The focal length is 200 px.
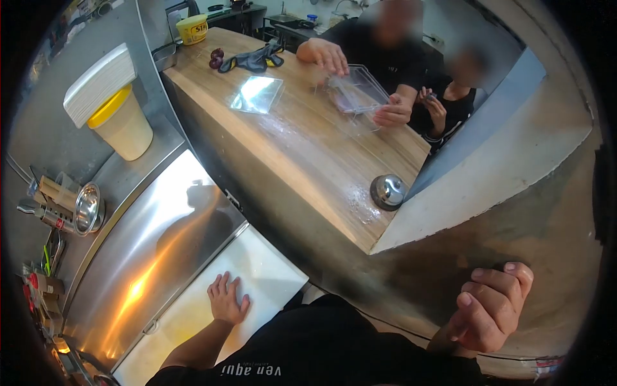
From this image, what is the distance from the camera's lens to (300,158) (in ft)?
1.367

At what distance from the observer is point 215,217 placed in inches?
22.61

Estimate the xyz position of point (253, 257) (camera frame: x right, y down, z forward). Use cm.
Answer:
(-17.7, 20.7, 62.7)

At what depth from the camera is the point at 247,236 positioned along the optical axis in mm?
653

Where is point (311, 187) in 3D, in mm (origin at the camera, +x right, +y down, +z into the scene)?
(10, -16, 395)

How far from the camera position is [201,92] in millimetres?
477

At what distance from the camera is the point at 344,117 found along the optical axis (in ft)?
1.568

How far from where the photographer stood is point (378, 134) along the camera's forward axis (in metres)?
0.477

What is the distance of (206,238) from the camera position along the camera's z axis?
57.9cm

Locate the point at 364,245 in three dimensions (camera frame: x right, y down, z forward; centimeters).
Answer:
(11.2, 9.7, 36.1)

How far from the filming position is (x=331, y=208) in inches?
15.09

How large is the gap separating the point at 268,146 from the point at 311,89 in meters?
0.238

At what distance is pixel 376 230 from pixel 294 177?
19.8 centimetres

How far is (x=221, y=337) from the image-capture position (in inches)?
17.54
